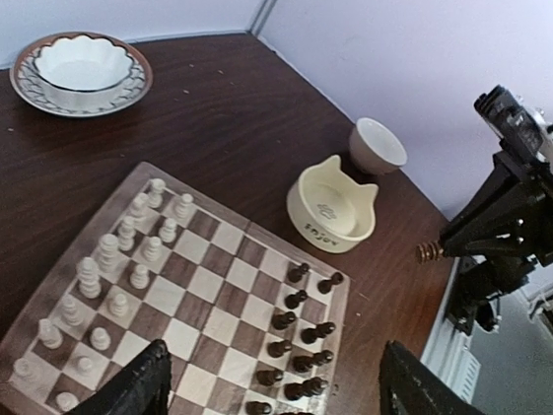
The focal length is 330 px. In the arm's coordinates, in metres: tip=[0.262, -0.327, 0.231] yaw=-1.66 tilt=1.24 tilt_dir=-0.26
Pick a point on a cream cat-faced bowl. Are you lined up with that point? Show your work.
Cream cat-faced bowl: at (330, 208)
Where the gripper would land if lowered vertically: (167, 407)
Gap right in the image: about 0.185 m
Gap up in the image: about 0.287 m
Image right, in the arm's axes = (cos(yaw), sin(yaw)) = (cos(-1.66), sin(-1.66)) = (-0.089, -0.996)
Image up, in the arm's axes = (-sin(yaw), cos(yaw)) = (0.996, -0.089)
Move = gap right * image right + gap up * image up = 0.185 * (-0.089, -0.996) + 0.287 * (0.996, -0.089) = (0.269, -0.210) m
New position = tip + move = (0.262, -0.327) + (0.269, -0.210) = (0.531, -0.537) m
Distance to move = sqrt(0.269^2 + (-0.210)^2) = 0.341 m
Lined up (within 0.02 m)? 0.341 >= 0.02, so no
